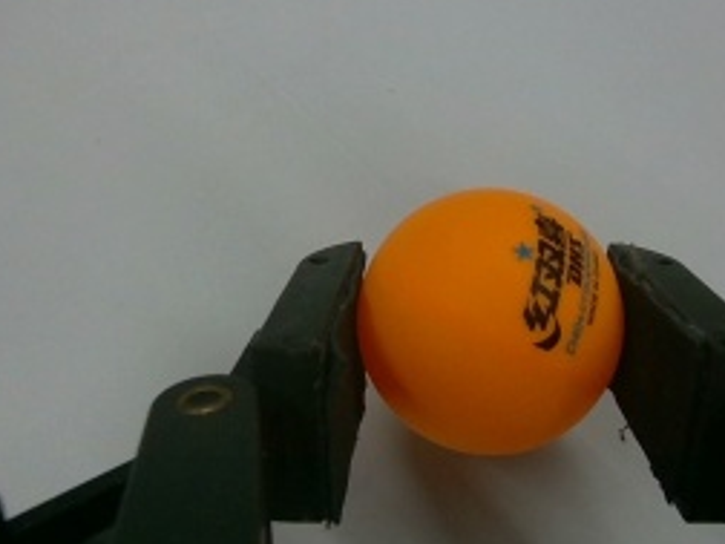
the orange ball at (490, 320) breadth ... 3.2 cm
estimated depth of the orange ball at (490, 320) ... 6.6 cm
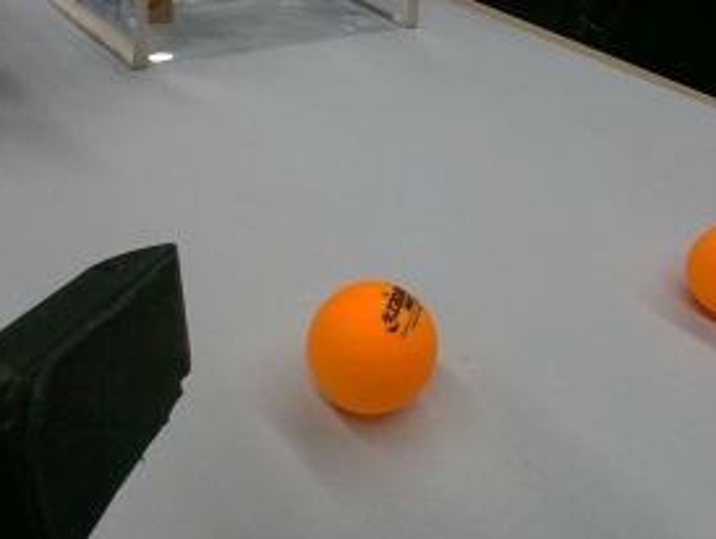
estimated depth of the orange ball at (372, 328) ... 15.9 cm
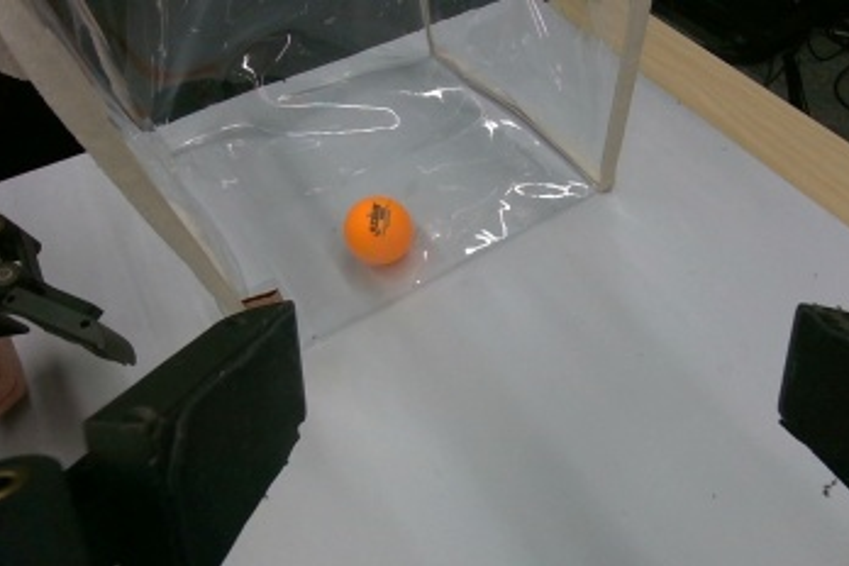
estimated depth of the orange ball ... 29.8 cm
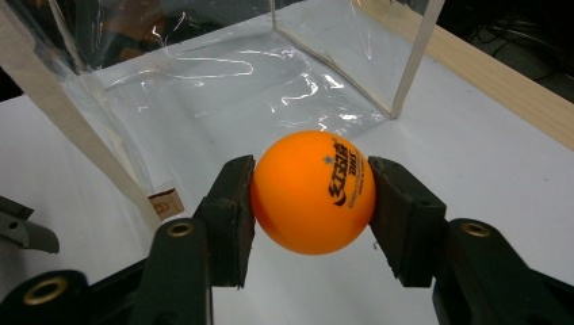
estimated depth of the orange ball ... 6.6 cm
